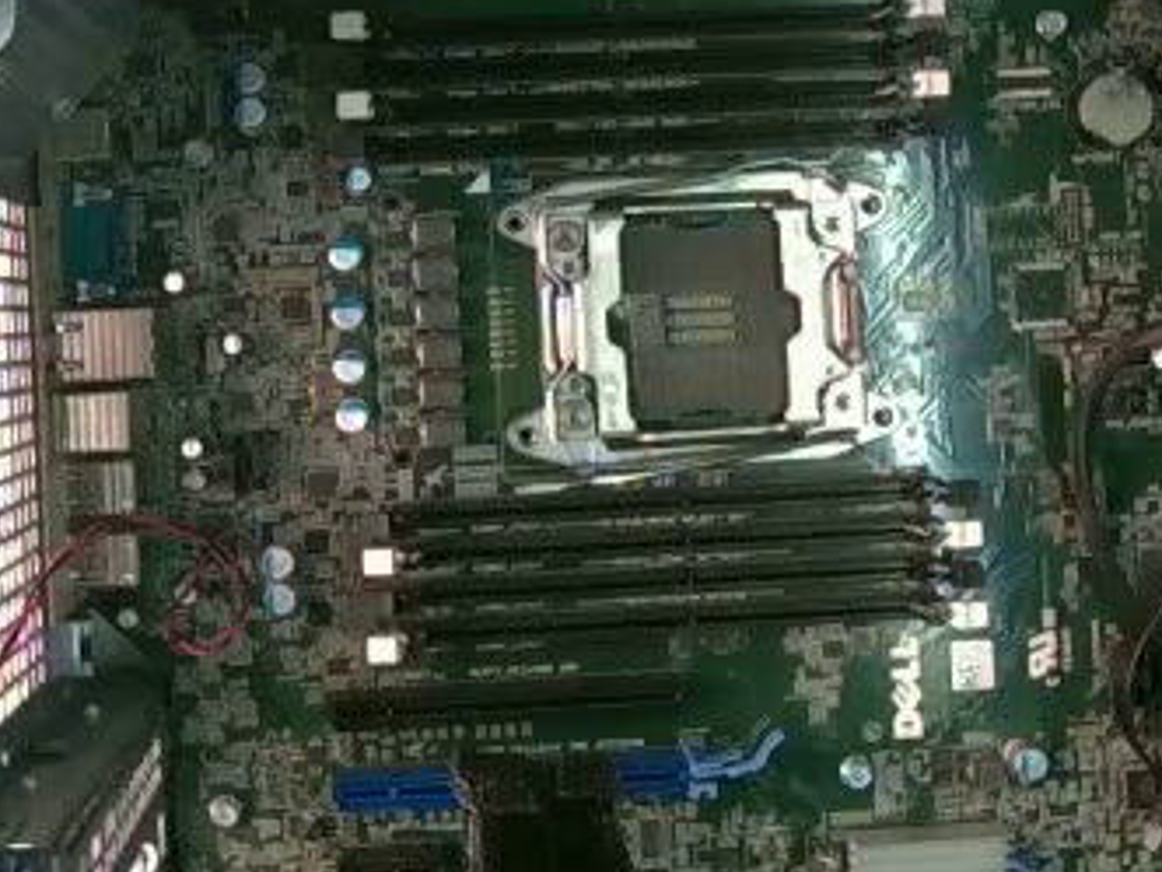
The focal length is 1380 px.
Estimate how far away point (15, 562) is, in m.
0.30
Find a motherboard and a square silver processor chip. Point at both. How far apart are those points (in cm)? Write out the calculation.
Motherboard: pixel (589, 358), depth ≈ 35.6 cm
Square silver processor chip: pixel (698, 299), depth ≈ 36.1 cm
Gap in the image plane ≈ 3.3 cm
Depth gap = 36.1 − 35.6 = 0.5 cm
Distance = √(gap in the image plane² + depth gap²) = √(3.3² + 0.5²) = 3.3 cm
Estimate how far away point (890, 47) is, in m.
0.36
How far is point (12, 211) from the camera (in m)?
0.31
